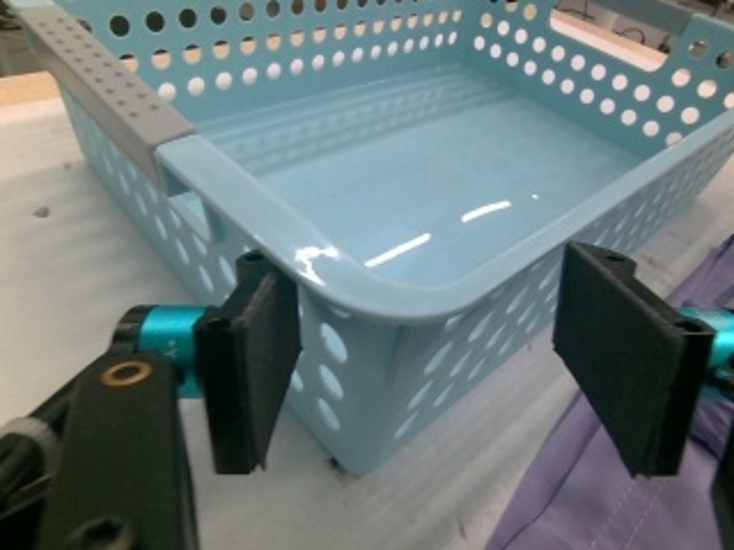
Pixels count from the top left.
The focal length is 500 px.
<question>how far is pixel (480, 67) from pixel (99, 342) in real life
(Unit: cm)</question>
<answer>approximately 31.1 centimeters</answer>
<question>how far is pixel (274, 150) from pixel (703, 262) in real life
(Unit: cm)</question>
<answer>approximately 22.4 centimeters</answer>
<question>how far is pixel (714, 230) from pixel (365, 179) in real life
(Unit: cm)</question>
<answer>approximately 19.6 centimeters</answer>
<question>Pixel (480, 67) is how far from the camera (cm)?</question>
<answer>approximately 35.9 centimeters</answer>
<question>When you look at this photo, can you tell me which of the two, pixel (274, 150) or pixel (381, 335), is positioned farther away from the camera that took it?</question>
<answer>pixel (274, 150)</answer>
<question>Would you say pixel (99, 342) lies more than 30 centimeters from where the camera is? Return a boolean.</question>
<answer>false</answer>
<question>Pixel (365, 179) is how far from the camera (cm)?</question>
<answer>approximately 25.0 centimeters</answer>
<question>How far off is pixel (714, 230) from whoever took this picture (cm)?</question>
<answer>approximately 26.8 centimeters</answer>
